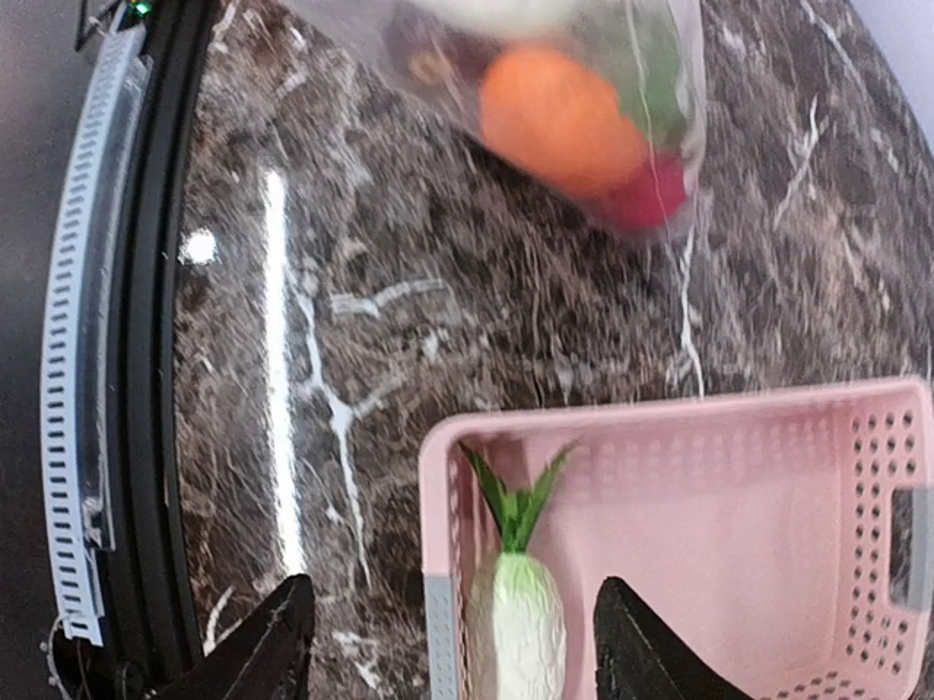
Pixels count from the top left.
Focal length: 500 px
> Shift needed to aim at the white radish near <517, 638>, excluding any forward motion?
Move 3.0 cm right and 13.2 cm down to align with the white radish near <517, 638>.
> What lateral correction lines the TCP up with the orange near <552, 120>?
4.0 cm right to line up with the orange near <552, 120>.
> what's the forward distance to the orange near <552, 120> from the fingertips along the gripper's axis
That'd be 15.1 cm.
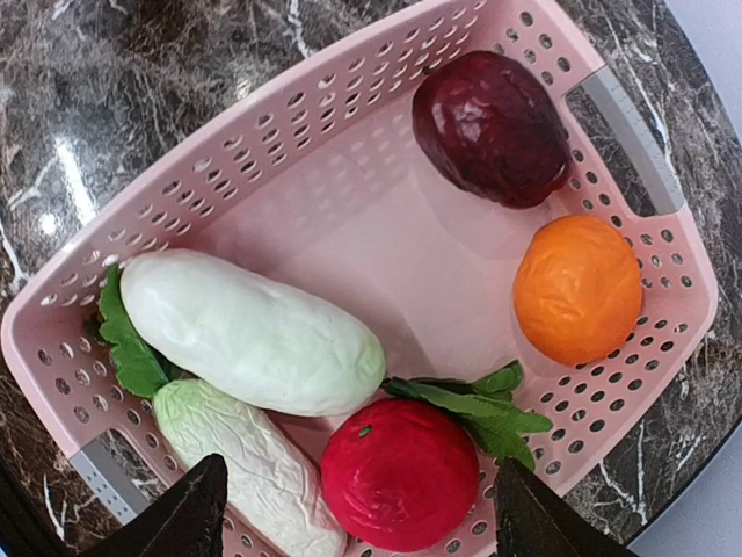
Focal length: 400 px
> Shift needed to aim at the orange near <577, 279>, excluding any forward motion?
Move 10.6 cm right and 1.2 cm up to align with the orange near <577, 279>.
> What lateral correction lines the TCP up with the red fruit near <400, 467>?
1.6 cm right to line up with the red fruit near <400, 467>.
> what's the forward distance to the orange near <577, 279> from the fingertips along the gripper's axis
That'd be 9.6 cm.
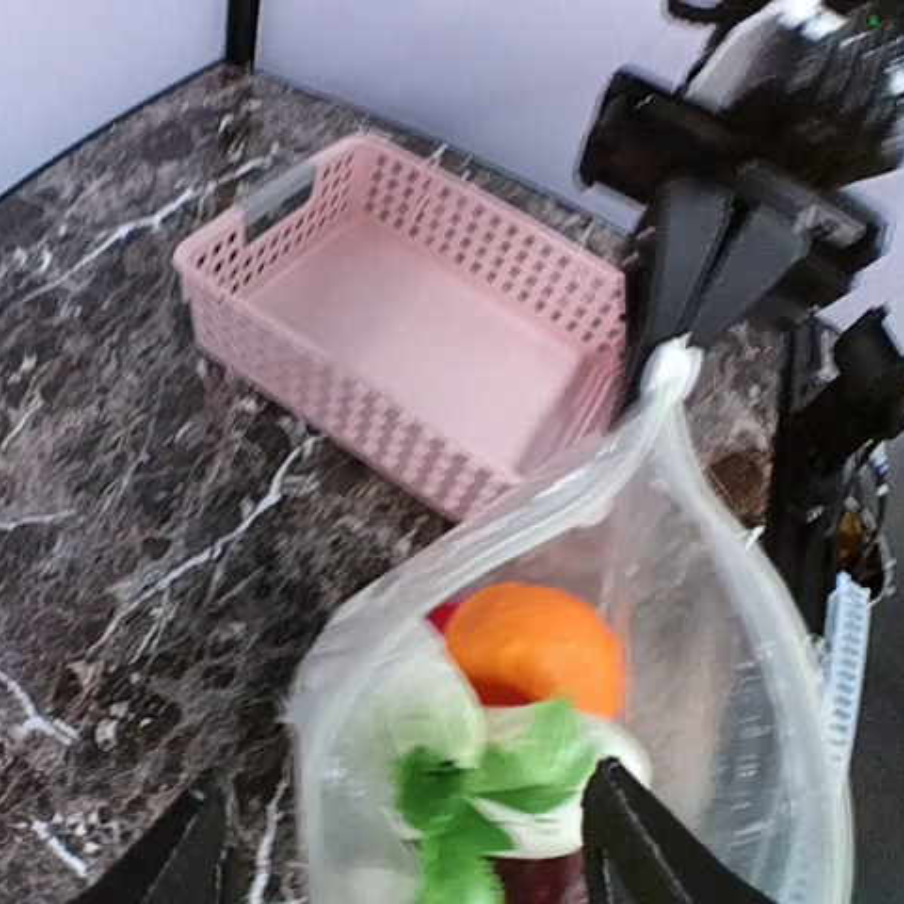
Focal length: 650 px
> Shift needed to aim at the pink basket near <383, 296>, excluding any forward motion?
Move 1.7 cm left and 0.1 cm up to align with the pink basket near <383, 296>.
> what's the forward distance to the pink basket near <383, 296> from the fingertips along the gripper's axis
That'd be 43.3 cm.
